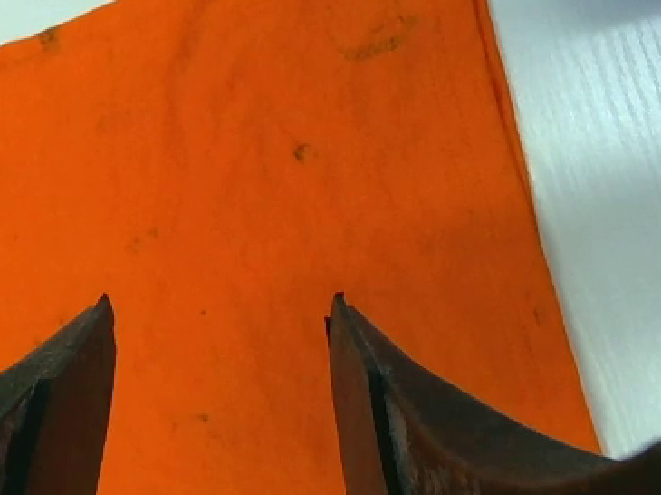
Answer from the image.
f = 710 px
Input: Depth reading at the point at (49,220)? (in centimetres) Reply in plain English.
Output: About 31.8 centimeters from the camera.
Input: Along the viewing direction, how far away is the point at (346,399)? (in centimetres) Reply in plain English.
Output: It's roughly 12.7 centimeters from the lens.
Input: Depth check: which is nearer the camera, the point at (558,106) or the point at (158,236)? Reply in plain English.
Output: It looks like the point at (558,106) is nearer.
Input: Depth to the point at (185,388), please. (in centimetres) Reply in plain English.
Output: 30.4 centimeters.
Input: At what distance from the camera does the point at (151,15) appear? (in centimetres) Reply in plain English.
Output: Roughly 29.0 centimeters.
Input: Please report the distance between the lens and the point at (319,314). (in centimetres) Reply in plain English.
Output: It's roughly 28.2 centimeters from the lens.
